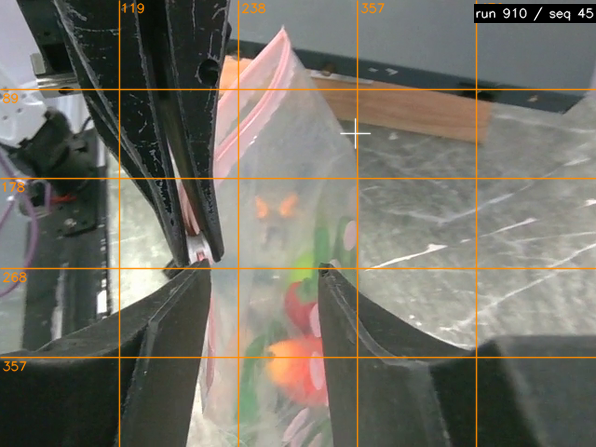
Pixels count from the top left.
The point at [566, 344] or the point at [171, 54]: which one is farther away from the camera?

The point at [171, 54].

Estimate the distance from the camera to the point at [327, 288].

12 cm.

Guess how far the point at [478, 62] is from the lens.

32 cm.

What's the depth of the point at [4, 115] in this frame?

46 cm.

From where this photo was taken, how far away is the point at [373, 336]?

8 cm.

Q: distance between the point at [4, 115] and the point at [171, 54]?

46 cm.

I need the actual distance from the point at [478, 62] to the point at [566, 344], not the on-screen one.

34 cm.

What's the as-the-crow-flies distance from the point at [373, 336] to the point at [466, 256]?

45 cm.

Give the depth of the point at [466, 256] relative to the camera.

49 cm.

